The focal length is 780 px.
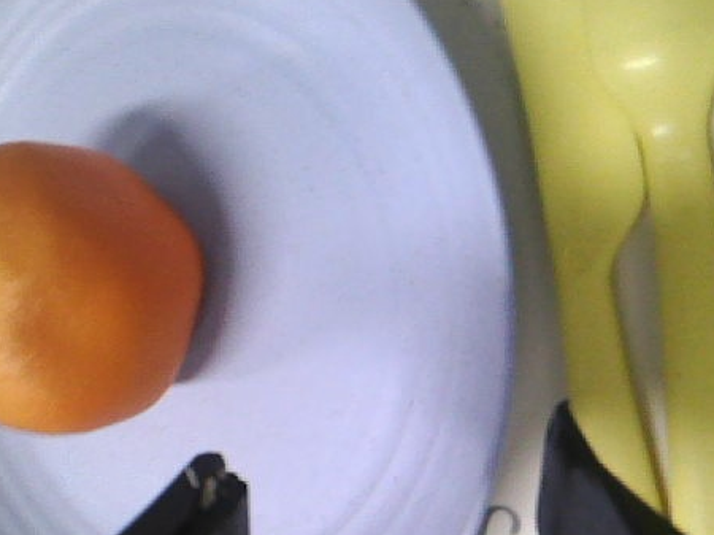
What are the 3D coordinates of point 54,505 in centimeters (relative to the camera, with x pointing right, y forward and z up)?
(-9.6, 25.1, -7.6)

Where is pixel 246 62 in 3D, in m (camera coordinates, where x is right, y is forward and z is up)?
(-0.029, 0.212, 0.055)

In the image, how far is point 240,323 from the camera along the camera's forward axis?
0.22 metres

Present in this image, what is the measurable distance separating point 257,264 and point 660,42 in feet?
0.37

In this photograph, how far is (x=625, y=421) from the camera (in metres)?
0.16

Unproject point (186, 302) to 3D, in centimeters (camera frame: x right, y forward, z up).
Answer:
(-4.3, 19.7, -0.9)

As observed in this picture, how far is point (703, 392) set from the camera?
154mm

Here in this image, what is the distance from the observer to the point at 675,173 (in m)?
0.16

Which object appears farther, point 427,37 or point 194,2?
point 194,2

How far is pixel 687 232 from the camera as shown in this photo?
155 mm

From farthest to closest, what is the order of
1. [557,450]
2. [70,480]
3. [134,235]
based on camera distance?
[70,480]
[134,235]
[557,450]

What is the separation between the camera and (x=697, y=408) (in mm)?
155

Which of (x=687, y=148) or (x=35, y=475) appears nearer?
(x=687, y=148)

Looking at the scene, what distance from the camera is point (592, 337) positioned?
0.541 feet

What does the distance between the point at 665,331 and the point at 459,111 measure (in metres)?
0.06

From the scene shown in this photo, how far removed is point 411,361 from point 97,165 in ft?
0.29

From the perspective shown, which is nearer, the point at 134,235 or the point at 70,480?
the point at 134,235

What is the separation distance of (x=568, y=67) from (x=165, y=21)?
0.12m

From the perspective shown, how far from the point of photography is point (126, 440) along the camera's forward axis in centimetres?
23.7

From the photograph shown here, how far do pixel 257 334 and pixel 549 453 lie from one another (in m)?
0.12

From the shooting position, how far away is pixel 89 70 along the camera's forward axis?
0.791 ft

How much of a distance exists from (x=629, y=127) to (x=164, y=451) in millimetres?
155

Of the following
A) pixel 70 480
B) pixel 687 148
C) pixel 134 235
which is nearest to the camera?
pixel 687 148
